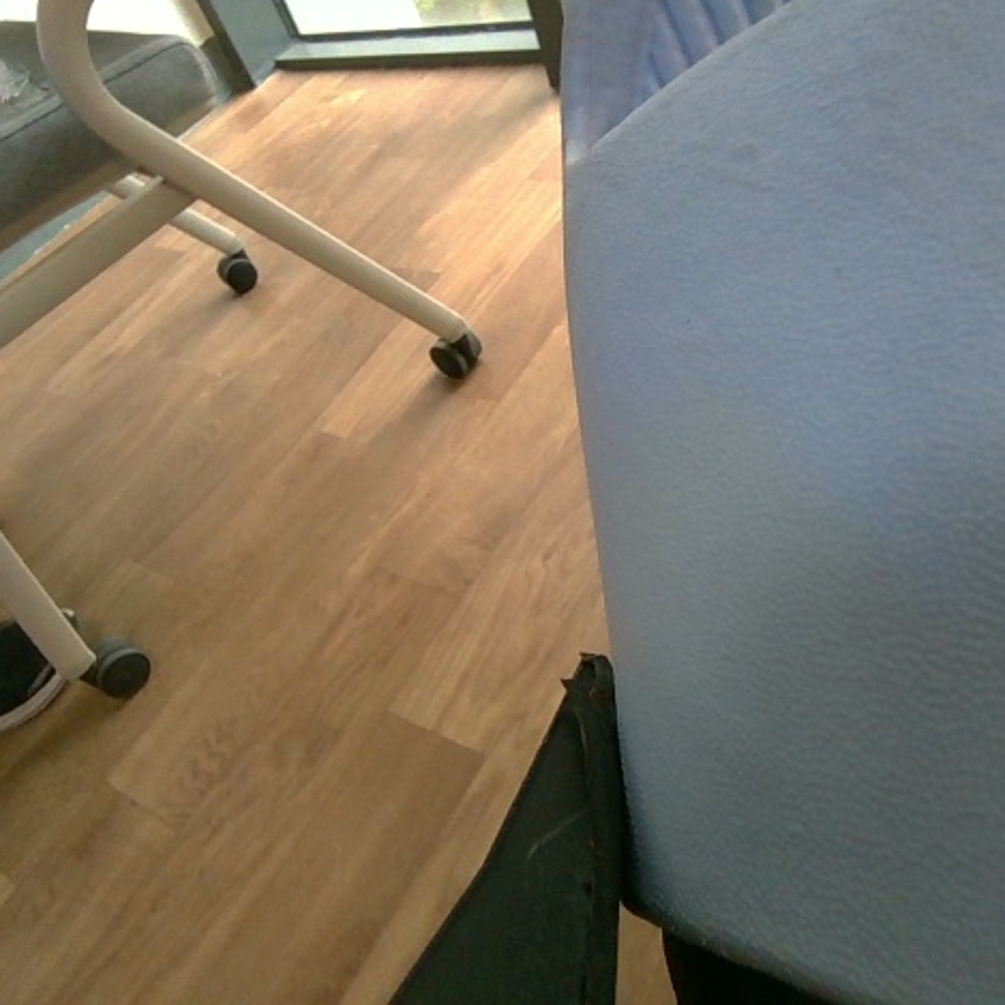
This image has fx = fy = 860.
[request] width of the caster at (121,667) in m?
[reply] 0.049
